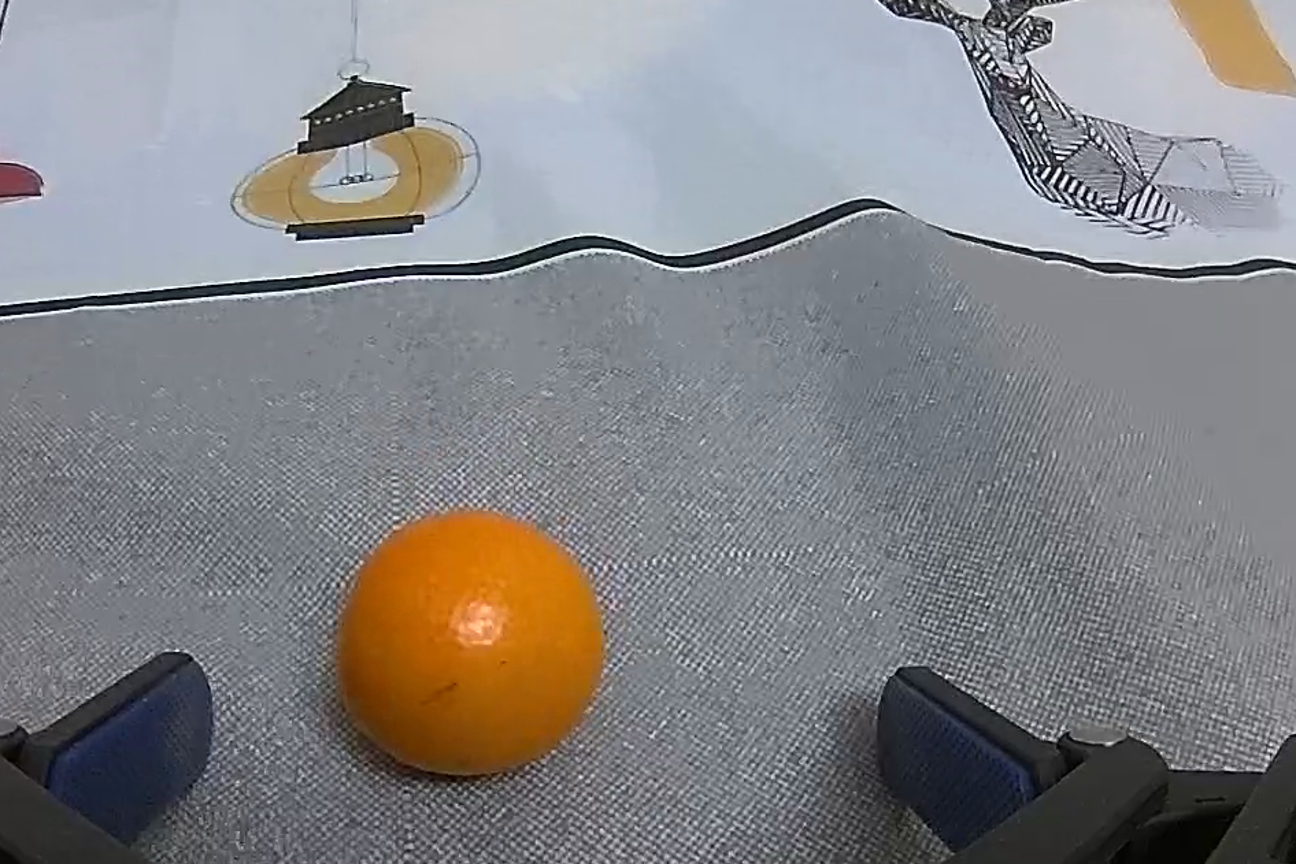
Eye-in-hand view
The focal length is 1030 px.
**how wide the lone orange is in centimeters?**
roughly 3.7 cm

